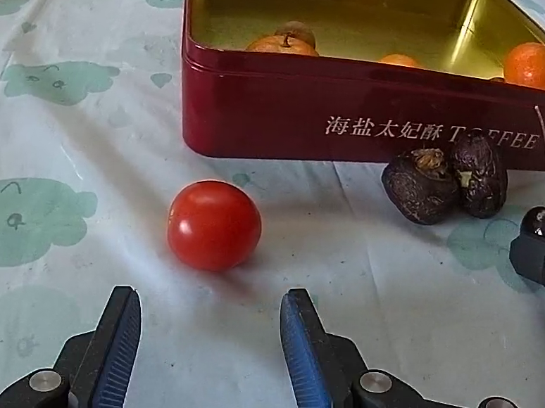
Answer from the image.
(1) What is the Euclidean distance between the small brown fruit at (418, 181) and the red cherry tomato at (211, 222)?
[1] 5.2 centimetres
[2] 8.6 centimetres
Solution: 2
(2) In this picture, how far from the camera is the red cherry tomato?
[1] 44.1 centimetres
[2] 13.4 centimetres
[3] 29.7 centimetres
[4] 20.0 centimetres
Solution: 2
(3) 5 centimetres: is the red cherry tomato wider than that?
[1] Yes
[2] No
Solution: 2
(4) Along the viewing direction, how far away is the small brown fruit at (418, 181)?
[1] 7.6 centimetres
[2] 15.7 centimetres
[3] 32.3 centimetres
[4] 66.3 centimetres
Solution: 2
